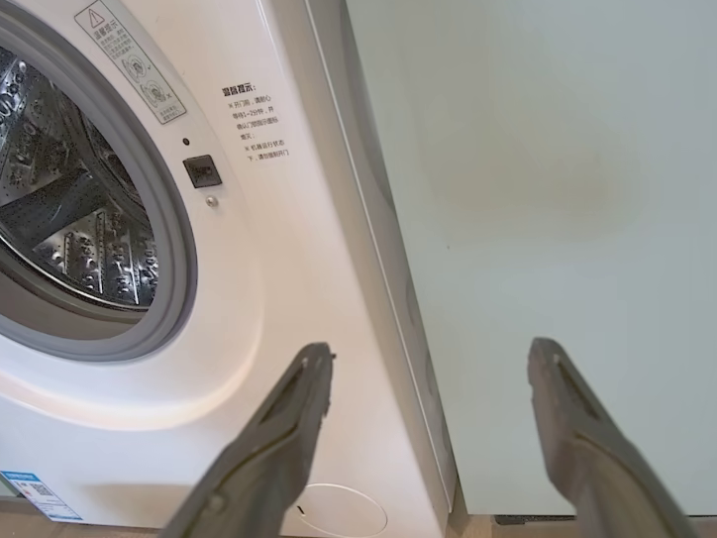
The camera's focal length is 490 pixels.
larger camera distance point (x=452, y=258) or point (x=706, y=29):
Point (x=452, y=258).
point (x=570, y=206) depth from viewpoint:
29.9 centimetres.
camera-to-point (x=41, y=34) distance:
34.6 centimetres.
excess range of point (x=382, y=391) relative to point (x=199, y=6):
13.5 centimetres.
